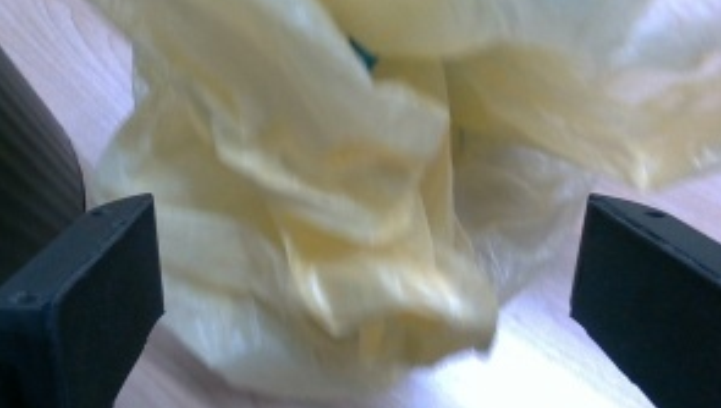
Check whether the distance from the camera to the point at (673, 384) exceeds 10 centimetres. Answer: No
